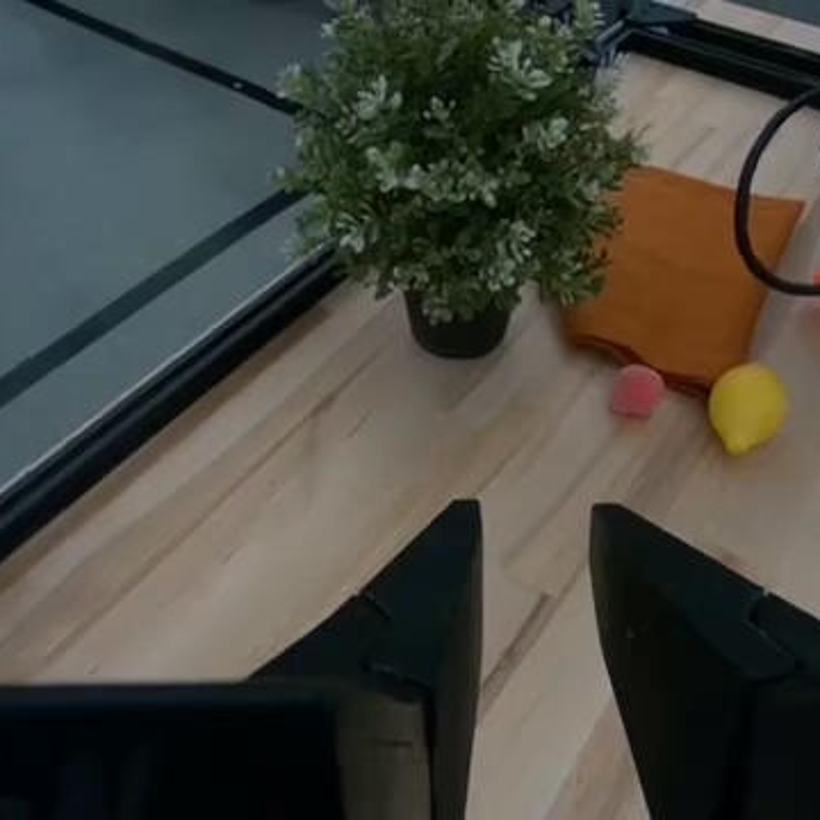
The lemon is approximately 4cm in width.
From the lens, the potted plant is about 34cm away.
